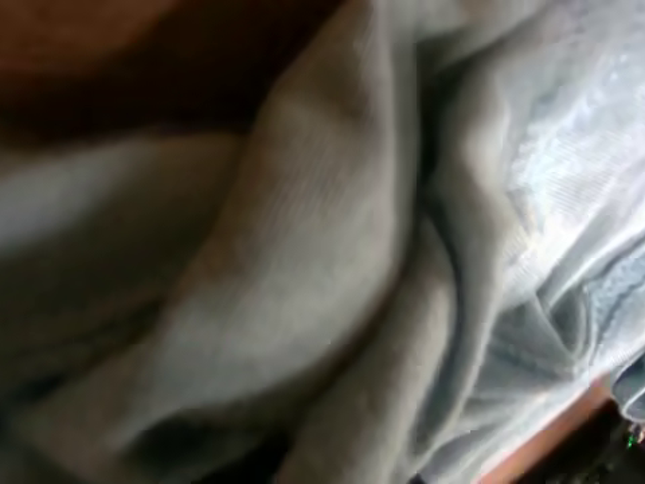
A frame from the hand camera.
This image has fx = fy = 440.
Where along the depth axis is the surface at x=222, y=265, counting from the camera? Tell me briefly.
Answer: Estimated at 0.066 m.
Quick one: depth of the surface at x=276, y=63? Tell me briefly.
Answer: Approximately 0.079 m.
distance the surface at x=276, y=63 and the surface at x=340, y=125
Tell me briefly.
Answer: Around 0.020 m.
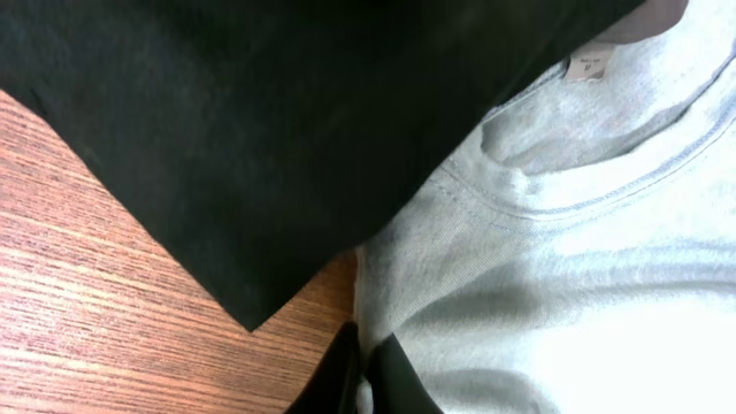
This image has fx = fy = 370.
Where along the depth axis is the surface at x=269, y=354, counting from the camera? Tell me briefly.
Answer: Estimated at 0.120 m.
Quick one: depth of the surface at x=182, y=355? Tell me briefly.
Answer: Approximately 0.113 m.
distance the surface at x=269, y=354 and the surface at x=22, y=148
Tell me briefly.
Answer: Around 0.088 m.
